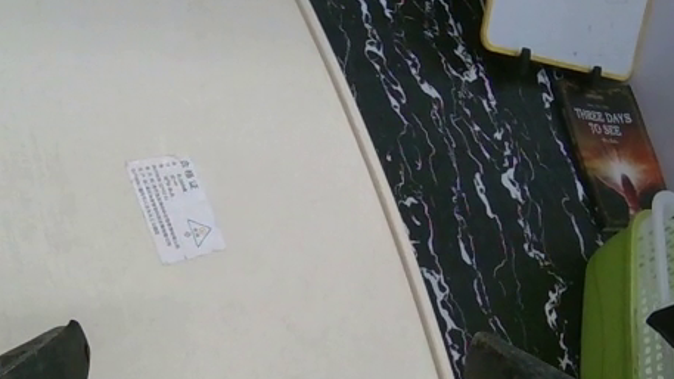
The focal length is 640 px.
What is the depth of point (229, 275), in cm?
27.5
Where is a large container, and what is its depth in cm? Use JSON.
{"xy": [68, 46], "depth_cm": 27.3}
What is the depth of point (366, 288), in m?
0.309
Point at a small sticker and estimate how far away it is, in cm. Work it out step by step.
Position in the image: (164, 176)
Edge pixels: (158, 159), (194, 257)
Size in the image = √((194 − 158)² + (257 − 159)²) = 104 px
Actual size ≈ 4.6 cm
Depth = focal length × actual size / size in the image = 640 × 4.6 / 104 = 28.3 cm
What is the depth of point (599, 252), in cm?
69.3
